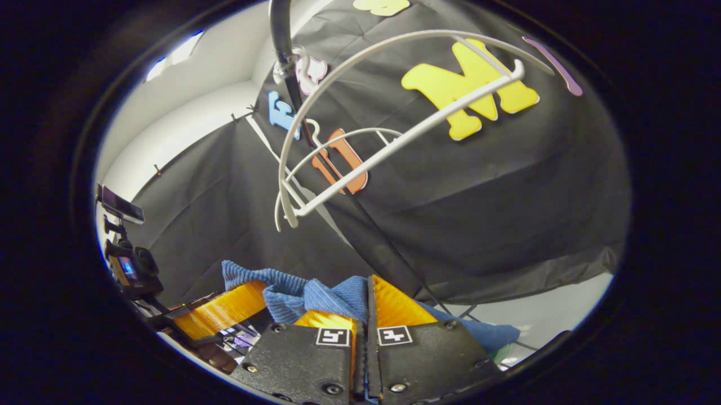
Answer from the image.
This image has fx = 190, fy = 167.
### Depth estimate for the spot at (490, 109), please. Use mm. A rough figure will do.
330 millimeters

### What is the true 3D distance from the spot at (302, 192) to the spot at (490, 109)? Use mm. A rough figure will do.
1009 millimeters

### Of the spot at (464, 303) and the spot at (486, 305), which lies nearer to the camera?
The spot at (486, 305)

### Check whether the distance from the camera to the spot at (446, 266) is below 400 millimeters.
No

